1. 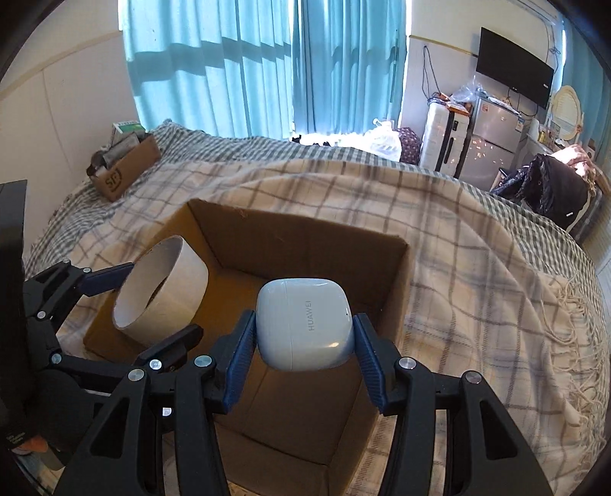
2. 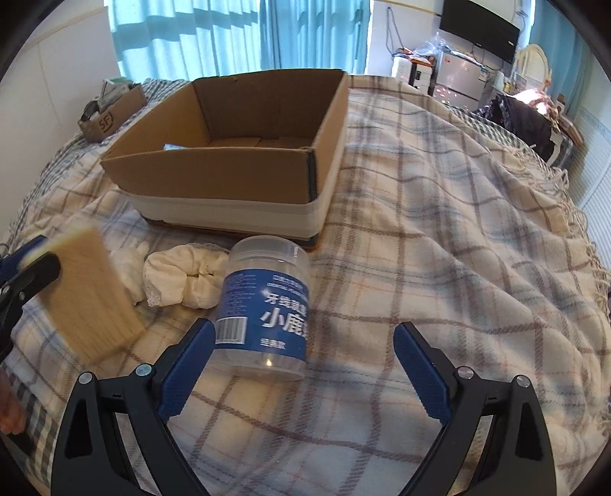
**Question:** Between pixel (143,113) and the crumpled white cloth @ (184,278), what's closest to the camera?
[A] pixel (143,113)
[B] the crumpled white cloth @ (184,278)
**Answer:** [B]

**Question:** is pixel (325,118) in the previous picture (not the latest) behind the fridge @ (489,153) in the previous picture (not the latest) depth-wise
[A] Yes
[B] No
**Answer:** [A]

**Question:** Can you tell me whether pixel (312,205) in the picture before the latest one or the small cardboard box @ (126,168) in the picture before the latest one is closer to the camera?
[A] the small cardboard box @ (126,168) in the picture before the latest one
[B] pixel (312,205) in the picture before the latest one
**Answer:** [B]

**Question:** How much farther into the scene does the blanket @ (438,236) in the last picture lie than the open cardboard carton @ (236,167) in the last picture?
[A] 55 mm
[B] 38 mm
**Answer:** [A]

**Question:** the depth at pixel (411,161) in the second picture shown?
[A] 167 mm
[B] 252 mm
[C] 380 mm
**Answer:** [B]

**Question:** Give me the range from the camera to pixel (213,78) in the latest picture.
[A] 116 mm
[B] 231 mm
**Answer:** [B]

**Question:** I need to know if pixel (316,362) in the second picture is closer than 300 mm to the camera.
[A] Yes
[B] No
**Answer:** [A]

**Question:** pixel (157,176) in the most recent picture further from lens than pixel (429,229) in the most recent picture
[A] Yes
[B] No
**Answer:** [B]

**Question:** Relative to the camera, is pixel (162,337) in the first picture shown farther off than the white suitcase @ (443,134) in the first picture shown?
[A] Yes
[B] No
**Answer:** [B]

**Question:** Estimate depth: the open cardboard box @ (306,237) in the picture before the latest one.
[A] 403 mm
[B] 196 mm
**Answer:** [B]

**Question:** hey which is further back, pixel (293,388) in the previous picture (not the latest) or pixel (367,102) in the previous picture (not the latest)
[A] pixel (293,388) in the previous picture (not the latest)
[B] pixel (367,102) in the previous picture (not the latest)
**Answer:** [B]

